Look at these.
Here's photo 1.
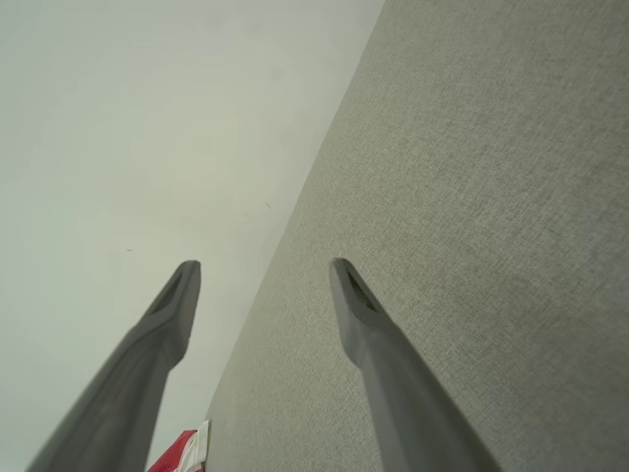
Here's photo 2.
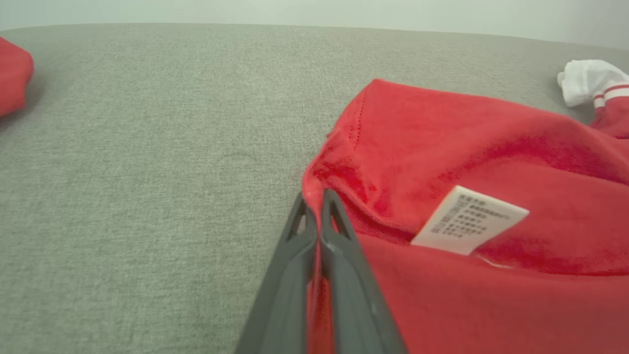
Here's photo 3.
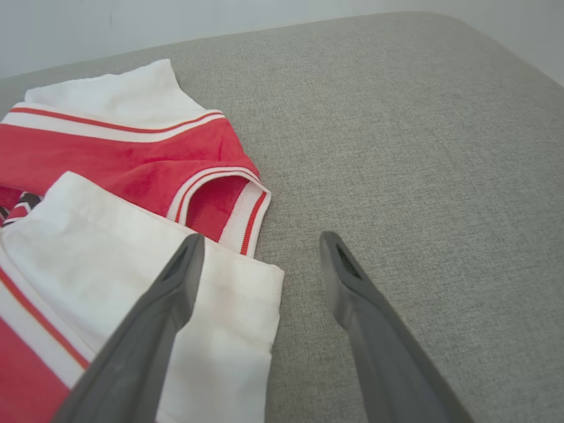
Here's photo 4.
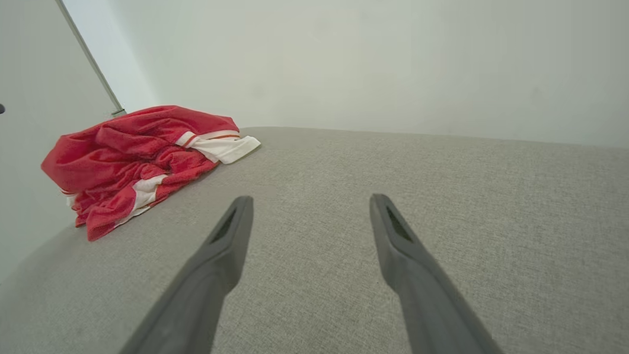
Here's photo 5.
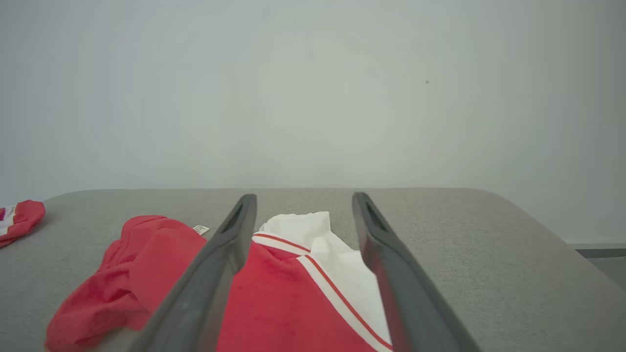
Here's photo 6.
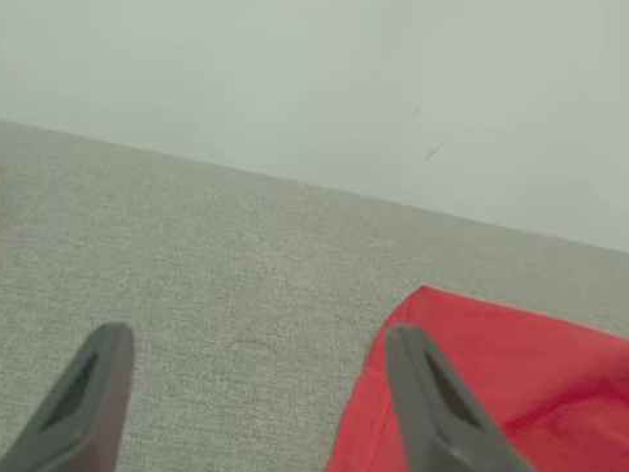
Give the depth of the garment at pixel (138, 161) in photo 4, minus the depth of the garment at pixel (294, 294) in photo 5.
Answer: 15.3 centimetres.
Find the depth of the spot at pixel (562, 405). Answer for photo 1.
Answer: 12.8 centimetres.
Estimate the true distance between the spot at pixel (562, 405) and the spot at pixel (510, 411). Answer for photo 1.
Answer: 2.1 centimetres.
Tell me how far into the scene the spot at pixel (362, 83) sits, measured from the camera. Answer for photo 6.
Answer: 65.7 centimetres.
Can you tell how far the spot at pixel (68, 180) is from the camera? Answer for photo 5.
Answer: 76.0 centimetres.
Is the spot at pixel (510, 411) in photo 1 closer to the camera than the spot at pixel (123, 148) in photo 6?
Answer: Yes.
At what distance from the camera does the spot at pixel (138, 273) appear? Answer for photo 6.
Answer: 30.4 centimetres.
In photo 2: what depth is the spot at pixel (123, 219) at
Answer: 13.5 centimetres.
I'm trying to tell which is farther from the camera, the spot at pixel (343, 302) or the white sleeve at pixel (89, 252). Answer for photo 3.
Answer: The white sleeve at pixel (89, 252).
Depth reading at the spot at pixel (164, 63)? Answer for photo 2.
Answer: 22.8 centimetres.
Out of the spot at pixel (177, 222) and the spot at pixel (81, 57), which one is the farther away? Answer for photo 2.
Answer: The spot at pixel (81, 57).
